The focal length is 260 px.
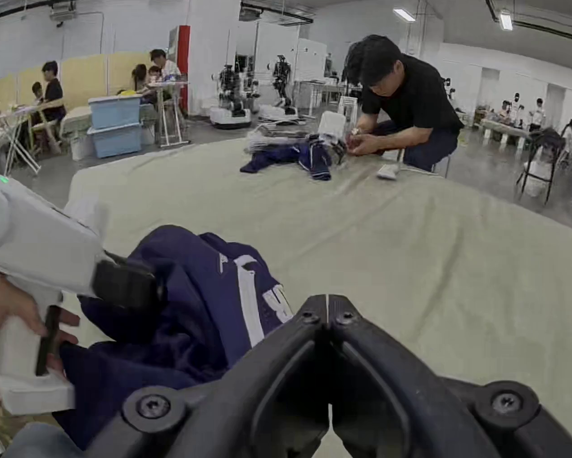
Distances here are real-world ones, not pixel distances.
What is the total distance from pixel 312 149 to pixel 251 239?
0.445 meters

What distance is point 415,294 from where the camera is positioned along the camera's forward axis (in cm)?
37.2

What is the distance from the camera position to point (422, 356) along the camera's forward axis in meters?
0.280

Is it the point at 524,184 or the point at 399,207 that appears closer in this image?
the point at 399,207

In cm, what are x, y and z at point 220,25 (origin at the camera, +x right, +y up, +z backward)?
(-126.9, 333.1, -333.6)

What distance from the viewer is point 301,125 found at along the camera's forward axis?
3.983m

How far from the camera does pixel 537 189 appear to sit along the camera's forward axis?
1789 millimetres

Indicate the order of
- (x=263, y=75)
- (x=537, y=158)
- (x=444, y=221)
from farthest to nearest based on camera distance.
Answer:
(x=263, y=75), (x=537, y=158), (x=444, y=221)

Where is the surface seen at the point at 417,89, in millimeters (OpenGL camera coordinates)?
(533, 569, -850)

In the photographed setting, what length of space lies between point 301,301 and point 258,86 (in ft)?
14.180

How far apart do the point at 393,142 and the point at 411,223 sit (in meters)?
0.562

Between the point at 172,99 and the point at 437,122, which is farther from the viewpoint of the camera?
the point at 172,99

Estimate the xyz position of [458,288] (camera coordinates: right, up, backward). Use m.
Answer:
(0.290, -0.115, -0.370)

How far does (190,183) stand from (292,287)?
49.2 centimetres

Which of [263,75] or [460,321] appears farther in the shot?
[263,75]

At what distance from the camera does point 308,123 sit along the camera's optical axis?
426.0cm

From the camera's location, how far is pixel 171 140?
112.52 inches

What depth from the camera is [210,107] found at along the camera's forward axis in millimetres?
3713

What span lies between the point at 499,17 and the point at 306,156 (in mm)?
7797

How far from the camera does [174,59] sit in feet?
11.583

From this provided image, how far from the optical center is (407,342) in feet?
0.990

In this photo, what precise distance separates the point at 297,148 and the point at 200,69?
390.4cm

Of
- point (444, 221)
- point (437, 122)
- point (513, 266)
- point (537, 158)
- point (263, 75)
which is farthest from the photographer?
point (263, 75)
